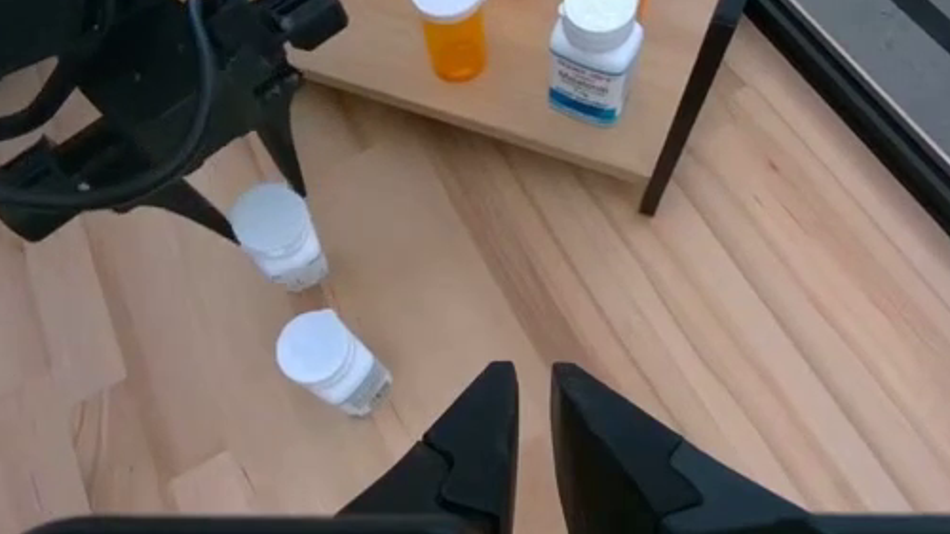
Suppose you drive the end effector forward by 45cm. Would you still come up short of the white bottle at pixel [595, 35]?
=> no
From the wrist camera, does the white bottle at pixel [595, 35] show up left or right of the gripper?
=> right
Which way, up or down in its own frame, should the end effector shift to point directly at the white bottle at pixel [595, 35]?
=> up
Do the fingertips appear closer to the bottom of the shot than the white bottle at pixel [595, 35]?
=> yes
